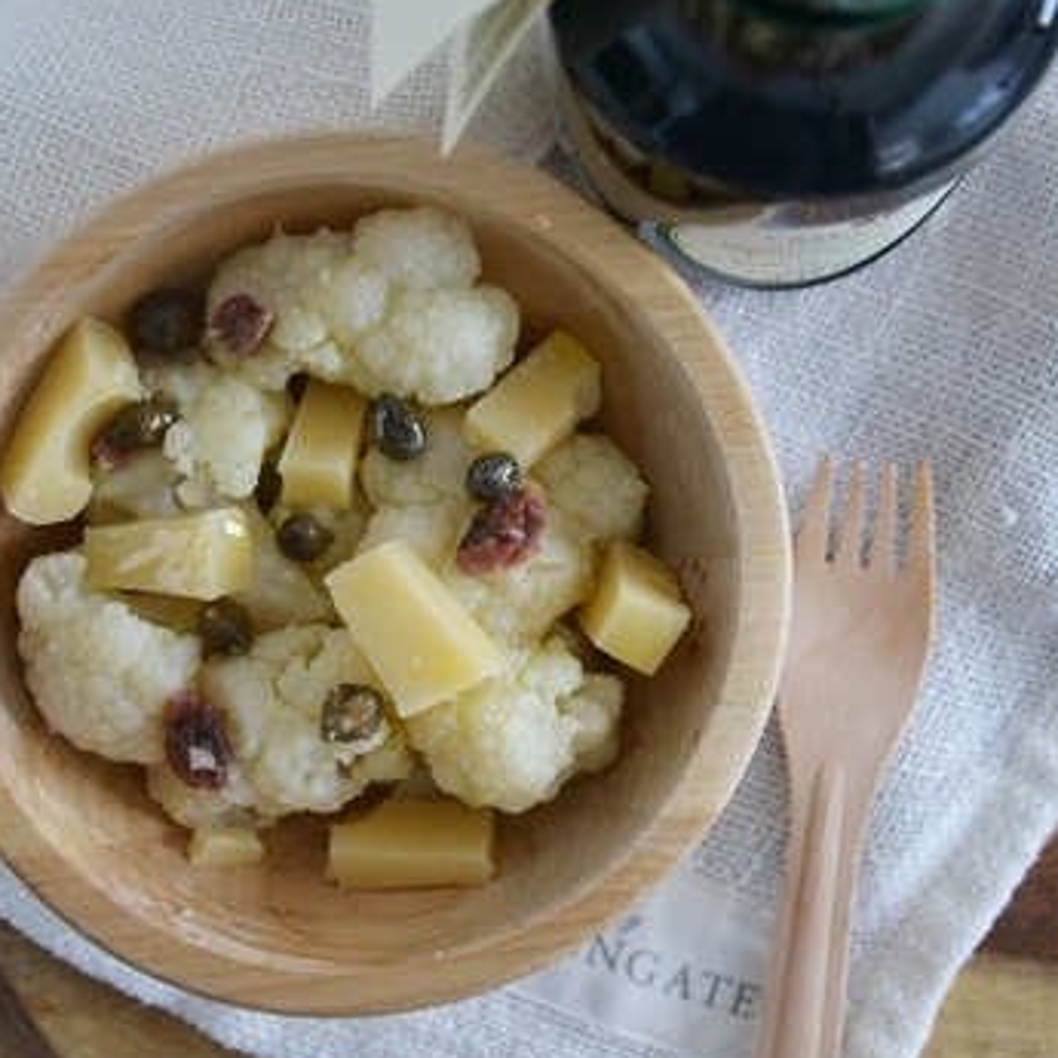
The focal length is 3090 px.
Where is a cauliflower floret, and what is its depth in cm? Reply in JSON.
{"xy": [372, 308], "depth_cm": 44.1}
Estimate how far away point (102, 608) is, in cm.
43.8
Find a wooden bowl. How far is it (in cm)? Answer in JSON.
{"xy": [289, 893], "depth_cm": 45.2}
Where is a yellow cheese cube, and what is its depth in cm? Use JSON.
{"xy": [65, 424], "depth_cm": 43.6}
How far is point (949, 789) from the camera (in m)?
0.476
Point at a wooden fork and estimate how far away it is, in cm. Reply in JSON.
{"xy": [814, 949], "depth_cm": 46.7}
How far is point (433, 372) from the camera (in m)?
0.441
